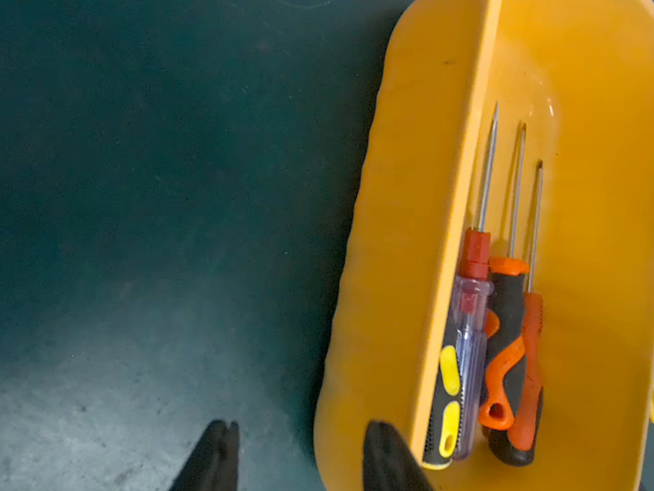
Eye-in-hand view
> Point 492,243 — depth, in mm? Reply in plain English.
The range from the camera to point 492,243 is 240 mm.
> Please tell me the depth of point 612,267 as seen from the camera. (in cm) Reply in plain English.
From where the picture was taken, point 612,267 is about 23.2 cm away.
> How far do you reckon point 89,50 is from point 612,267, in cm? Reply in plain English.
The real-world distance between point 89,50 and point 612,267 is approximately 24.8 cm.
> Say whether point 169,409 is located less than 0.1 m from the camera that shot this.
No.
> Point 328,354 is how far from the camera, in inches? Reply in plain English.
The distance from the camera to point 328,354 is 7.1 in.
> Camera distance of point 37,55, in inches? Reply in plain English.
From where the picture was taken, point 37,55 is about 4.7 in away.
